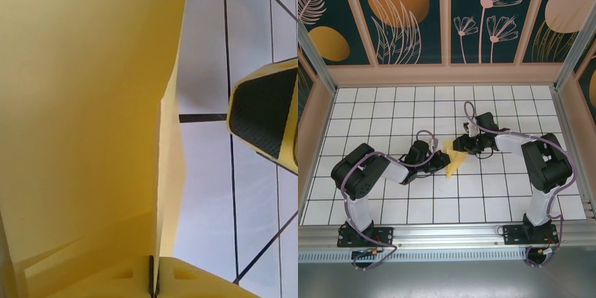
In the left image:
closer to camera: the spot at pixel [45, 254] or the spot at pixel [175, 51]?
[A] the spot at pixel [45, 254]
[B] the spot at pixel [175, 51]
[A]
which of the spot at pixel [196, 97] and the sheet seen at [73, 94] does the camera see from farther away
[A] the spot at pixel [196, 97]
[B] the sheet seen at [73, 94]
[A]
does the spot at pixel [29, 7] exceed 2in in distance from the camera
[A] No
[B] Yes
[B]
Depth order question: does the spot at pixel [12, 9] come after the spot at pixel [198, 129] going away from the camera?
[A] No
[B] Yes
[A]
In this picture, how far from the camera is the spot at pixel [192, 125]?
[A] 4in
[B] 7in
[B]
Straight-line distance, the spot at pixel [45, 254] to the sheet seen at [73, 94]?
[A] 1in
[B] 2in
[B]
